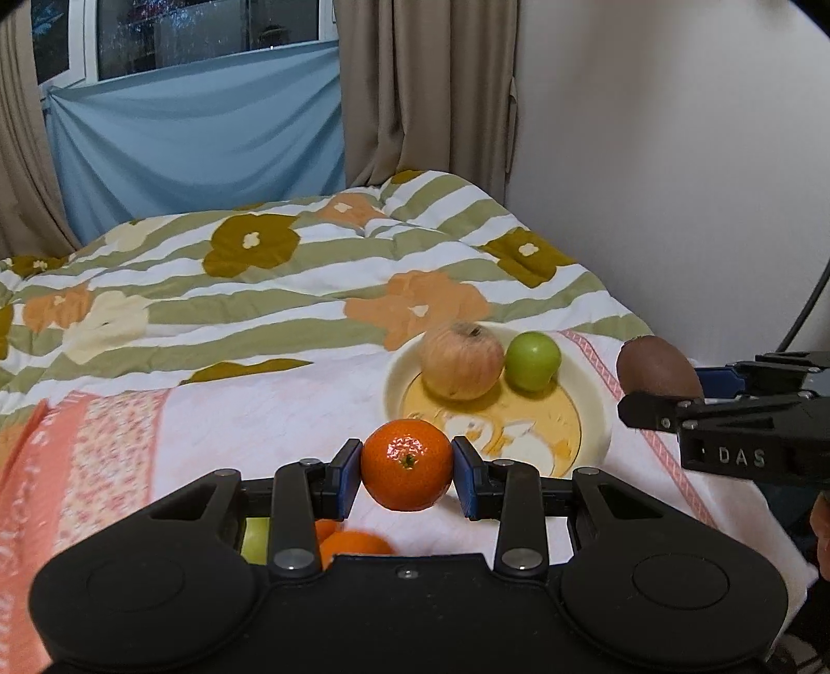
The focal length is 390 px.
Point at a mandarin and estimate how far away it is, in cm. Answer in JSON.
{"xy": [407, 457], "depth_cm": 13.1}
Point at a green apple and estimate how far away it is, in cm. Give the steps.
Pixel: (534, 356)
Endpoints: (523, 390), (542, 333)
Apparent size = √((542 - 523)² + (390 - 333)²) = 60 px
Real size ≈ 5.5 cm
Depth = focal length · real size / apparent size = 390 · 5.5 / 60 = 35.8 cm
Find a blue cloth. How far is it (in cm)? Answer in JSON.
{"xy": [237, 129], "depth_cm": 111.8}
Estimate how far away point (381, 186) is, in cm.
123.9
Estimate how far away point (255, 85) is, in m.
1.033
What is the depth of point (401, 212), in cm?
110.7
